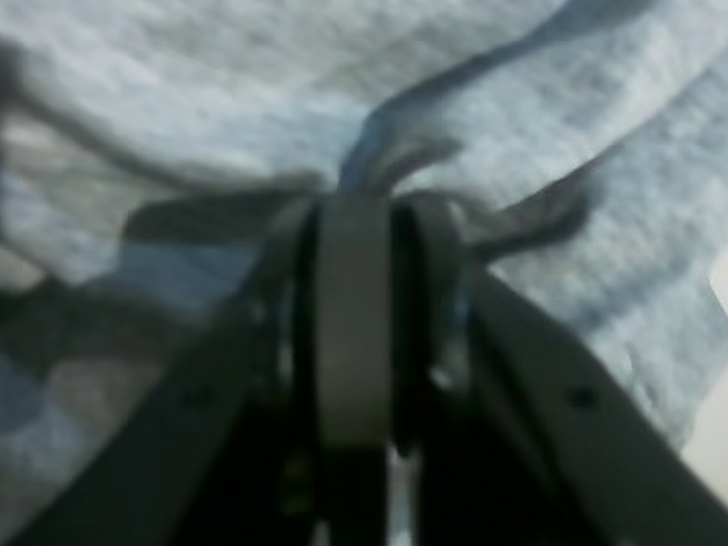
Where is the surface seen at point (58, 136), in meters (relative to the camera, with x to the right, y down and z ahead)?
(-0.041, -0.018, 0.127)

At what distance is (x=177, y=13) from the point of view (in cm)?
12.7

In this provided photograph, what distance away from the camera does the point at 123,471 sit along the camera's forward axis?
75mm

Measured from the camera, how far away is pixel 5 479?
0.133m

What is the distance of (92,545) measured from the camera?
2.62 inches

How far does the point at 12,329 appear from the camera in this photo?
131 millimetres

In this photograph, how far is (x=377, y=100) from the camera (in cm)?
14.7

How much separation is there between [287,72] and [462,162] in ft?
0.098

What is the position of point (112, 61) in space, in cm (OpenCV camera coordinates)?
(-3.3, -2.8, 12.5)

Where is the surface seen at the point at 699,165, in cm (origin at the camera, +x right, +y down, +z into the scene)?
(6.3, -2.0, 16.4)

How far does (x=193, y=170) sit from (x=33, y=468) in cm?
4.9

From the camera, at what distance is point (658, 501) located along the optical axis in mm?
68

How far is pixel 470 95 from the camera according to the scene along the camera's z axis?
0.474 ft

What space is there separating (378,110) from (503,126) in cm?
2.0

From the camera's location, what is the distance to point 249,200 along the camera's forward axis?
0.453 feet
